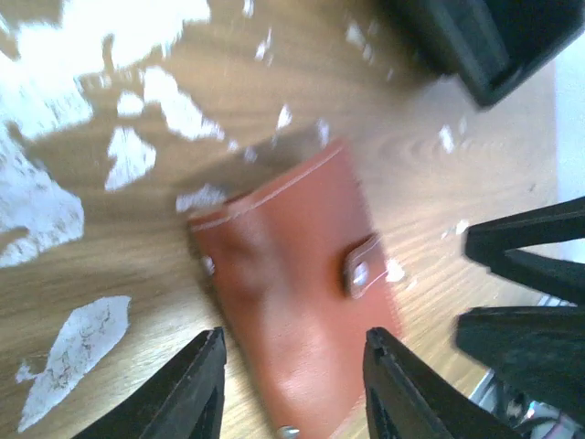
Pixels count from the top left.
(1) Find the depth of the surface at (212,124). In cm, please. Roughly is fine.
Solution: 12 cm
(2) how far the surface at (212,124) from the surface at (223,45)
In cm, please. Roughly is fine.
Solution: 3 cm
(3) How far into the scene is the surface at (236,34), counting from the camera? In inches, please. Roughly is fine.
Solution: 5 in
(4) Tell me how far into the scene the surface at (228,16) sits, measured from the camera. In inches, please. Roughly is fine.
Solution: 5 in
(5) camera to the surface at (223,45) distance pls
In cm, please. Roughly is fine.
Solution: 13 cm
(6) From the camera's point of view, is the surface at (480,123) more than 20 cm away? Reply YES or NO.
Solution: YES
